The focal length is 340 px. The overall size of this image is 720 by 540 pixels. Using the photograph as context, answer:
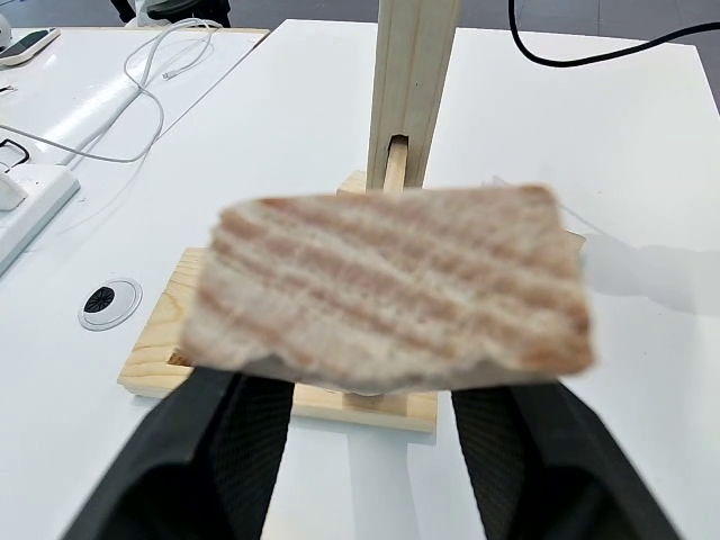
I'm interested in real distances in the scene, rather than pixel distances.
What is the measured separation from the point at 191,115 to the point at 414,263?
0.571m

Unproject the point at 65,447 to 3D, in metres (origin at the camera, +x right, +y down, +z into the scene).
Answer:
(-0.230, 0.116, 0.257)

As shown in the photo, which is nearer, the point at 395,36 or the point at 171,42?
the point at 395,36

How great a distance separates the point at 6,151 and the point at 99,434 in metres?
0.521

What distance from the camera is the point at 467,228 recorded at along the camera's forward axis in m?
0.063

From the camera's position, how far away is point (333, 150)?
0.425 metres

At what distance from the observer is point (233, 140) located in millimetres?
456

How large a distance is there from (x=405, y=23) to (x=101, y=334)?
0.343 meters

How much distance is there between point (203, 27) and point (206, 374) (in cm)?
86.5

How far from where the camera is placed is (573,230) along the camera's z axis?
0.329m

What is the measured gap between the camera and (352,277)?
2.38 inches

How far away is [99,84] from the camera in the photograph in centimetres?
58.3

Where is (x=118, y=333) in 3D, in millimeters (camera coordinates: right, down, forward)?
(-224, 34, 308)

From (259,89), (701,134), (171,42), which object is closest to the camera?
(701,134)

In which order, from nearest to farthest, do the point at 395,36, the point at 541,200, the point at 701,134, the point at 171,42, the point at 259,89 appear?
the point at 541,200 → the point at 395,36 → the point at 701,134 → the point at 259,89 → the point at 171,42

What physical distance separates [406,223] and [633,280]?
0.319 metres

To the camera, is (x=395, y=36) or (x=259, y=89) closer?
(x=395, y=36)

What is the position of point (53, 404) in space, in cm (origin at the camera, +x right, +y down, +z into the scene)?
(-25.7, 8.9, 27.7)

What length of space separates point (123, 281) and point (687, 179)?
0.586 m

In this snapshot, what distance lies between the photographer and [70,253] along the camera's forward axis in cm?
36.9

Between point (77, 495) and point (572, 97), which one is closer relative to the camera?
point (77, 495)

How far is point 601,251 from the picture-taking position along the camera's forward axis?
1.026 feet

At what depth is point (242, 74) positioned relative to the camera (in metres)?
0.549
